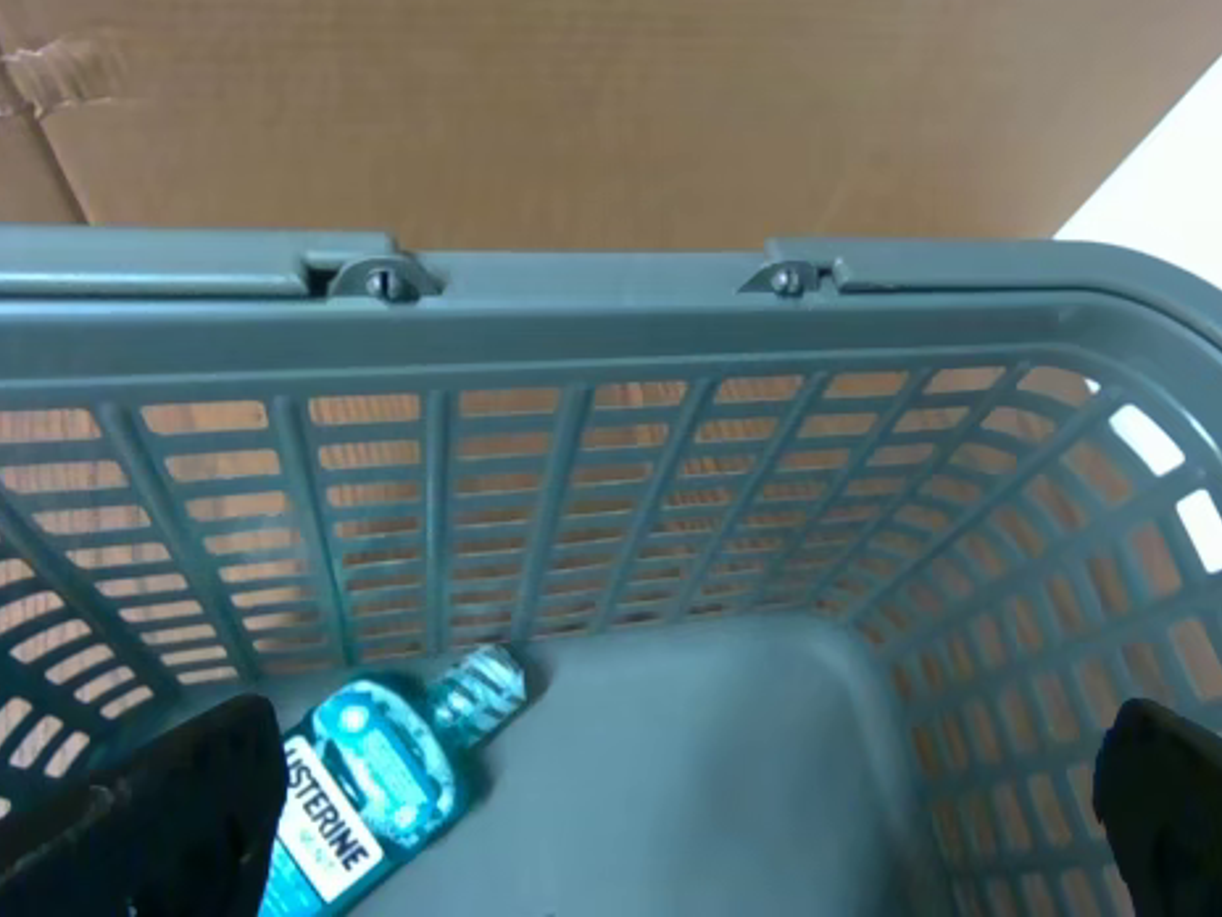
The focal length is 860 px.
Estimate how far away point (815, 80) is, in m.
0.407
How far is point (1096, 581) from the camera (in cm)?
30.5
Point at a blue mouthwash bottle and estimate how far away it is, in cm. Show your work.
Location: (377, 747)
Edge pixels: (319, 708), (431, 838)
Size in pixels = sqrt((431 - 319)**2 + (838 - 708)**2) = 172 px
Real size ~ 6.7 cm
Distance = focal length * real size / size in pixels = 860 * 6.7 / 172 = 33.5 cm
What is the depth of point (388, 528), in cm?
27.3
